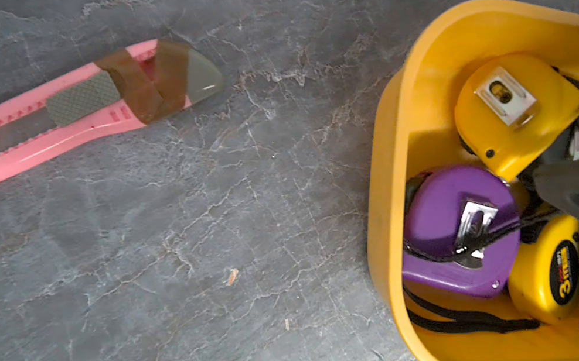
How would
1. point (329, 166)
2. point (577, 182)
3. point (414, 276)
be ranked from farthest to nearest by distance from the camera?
point (329, 166), point (414, 276), point (577, 182)

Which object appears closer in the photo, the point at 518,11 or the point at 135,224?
the point at 518,11

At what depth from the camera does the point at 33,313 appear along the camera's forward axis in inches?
7.87

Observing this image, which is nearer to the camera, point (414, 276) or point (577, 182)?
point (577, 182)

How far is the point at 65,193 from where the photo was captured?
203 mm

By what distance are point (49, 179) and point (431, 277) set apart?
194 mm

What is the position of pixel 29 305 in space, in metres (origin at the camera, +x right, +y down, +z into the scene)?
(-0.122, 0.056, 0.200)

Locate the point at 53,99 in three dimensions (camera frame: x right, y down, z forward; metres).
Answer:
(-0.105, -0.034, 0.188)

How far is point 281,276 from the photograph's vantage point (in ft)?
0.71

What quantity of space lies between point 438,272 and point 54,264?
0.625 ft

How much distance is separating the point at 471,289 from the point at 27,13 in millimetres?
257

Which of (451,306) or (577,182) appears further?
(451,306)

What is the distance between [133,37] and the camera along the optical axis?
0.21 m

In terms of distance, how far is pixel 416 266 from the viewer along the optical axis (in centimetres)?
19.7

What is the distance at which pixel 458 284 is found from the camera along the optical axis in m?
0.20

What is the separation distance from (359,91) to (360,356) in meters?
0.14

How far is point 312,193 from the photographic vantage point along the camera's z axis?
221mm

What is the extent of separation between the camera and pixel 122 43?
0.21 metres

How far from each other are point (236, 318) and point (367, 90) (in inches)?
5.52

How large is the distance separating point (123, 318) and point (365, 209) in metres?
0.14

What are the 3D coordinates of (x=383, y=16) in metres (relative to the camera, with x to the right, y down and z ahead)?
(0.057, -0.091, 0.229)

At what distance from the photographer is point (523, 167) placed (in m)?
0.20

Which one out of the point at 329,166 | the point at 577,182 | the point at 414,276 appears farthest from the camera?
the point at 329,166
